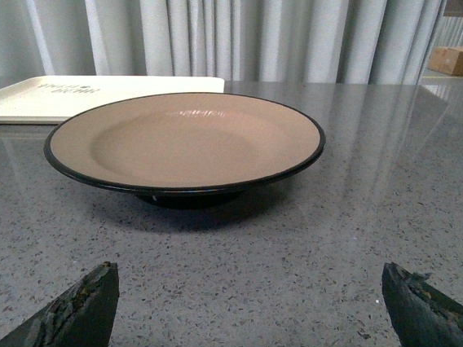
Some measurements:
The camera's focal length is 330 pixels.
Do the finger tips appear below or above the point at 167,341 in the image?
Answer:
Above.
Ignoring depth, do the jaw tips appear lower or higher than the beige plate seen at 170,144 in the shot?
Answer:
Lower.
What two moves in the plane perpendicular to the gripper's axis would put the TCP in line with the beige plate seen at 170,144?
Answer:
2.2 inches left and 1.8 inches down.
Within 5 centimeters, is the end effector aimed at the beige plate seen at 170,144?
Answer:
No.
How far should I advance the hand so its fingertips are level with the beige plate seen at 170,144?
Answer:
9.1 inches.
